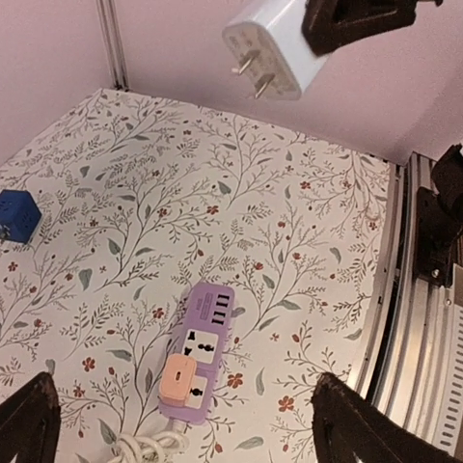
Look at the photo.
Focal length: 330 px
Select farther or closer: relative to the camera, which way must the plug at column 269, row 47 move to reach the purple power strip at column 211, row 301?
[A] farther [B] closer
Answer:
[A] farther
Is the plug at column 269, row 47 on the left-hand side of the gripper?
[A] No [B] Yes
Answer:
[A] No
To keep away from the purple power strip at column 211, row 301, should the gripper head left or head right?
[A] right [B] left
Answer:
[B] left
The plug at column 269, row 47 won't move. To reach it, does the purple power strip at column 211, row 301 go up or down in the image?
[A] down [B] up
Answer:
[B] up
